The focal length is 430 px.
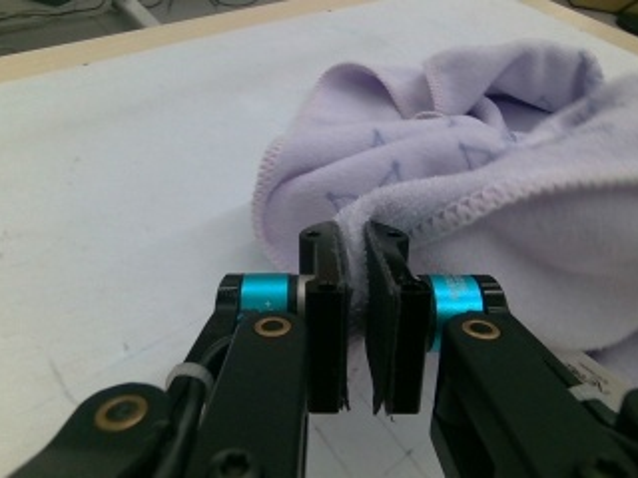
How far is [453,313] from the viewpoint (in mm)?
81

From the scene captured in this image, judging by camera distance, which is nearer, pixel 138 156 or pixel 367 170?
pixel 367 170

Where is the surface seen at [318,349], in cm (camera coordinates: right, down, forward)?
(0.0, 2.1, 8.2)

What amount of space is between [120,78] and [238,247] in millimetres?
156

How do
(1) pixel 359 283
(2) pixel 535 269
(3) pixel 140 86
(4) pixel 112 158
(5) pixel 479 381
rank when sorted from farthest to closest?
(3) pixel 140 86
(4) pixel 112 158
(2) pixel 535 269
(1) pixel 359 283
(5) pixel 479 381

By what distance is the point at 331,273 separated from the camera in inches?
3.33

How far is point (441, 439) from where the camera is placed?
7.5 centimetres

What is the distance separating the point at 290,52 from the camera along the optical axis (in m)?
0.310

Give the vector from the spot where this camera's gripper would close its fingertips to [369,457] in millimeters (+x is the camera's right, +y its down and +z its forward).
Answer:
(10, 63, 25)

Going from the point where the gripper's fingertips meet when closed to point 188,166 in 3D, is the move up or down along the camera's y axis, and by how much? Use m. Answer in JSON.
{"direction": "up", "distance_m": 0.045}

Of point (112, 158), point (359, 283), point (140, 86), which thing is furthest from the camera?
point (140, 86)

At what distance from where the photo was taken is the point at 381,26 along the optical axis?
1.168 feet

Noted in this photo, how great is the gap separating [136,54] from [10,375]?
22.3cm

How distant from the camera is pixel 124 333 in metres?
0.156

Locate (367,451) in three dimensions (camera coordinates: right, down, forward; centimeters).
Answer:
(1.6, 6.9, 14.0)

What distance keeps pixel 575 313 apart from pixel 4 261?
205 millimetres

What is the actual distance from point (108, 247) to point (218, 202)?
0.053 metres

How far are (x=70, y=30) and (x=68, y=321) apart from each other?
6.017 ft

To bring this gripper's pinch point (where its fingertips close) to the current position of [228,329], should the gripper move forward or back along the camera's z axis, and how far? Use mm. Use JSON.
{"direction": "back", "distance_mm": 35}

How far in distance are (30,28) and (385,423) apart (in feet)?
6.437

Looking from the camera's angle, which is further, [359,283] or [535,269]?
[535,269]

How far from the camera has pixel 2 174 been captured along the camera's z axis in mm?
201

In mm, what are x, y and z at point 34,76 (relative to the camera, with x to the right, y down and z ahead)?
(-173, -99, 257)

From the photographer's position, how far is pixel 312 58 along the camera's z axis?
1.010ft

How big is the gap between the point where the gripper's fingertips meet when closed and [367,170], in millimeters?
39

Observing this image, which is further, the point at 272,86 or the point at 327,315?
the point at 272,86

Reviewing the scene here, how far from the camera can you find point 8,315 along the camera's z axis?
0.155 m
